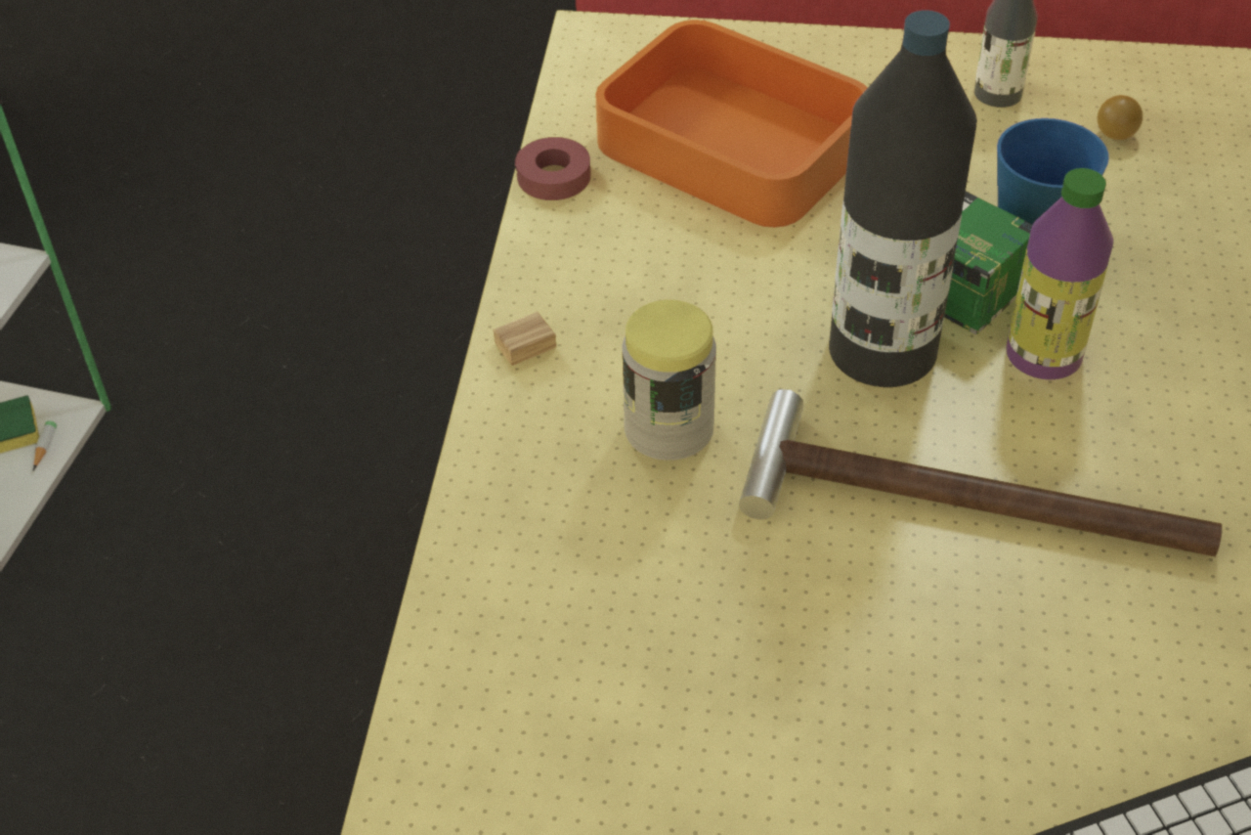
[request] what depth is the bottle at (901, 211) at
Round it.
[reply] 118 centimeters
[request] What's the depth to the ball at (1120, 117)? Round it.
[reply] 149 centimeters
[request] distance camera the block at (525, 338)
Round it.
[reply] 134 centimeters
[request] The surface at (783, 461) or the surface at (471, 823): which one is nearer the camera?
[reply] the surface at (471, 823)
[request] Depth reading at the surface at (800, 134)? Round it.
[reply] 153 centimeters
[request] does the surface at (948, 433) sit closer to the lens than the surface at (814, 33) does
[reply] yes
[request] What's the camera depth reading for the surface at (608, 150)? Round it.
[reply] 151 centimeters
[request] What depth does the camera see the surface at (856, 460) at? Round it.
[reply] 123 centimeters
